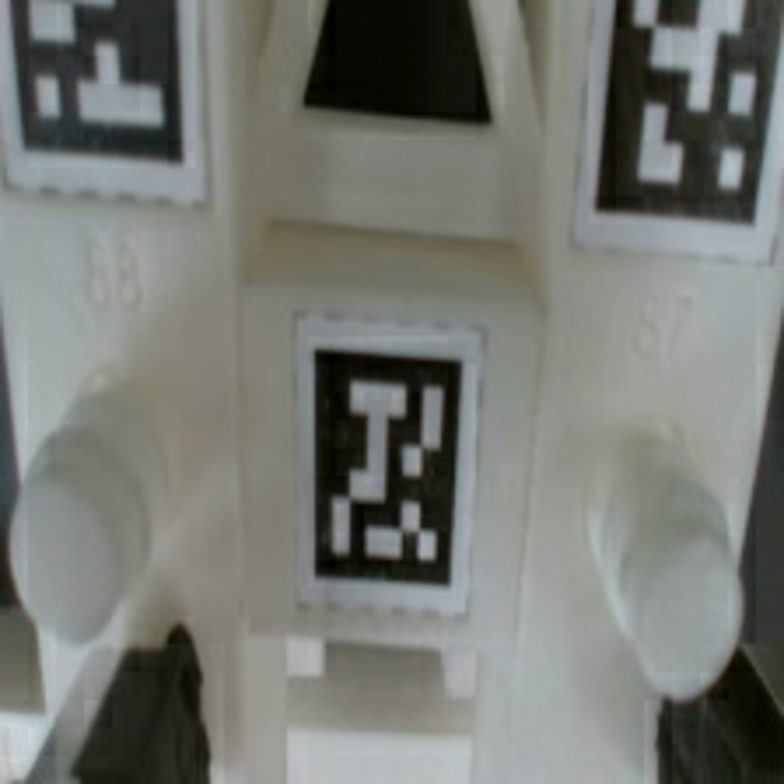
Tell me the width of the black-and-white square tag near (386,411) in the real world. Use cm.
2.4 cm
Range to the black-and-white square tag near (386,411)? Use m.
0.076 m
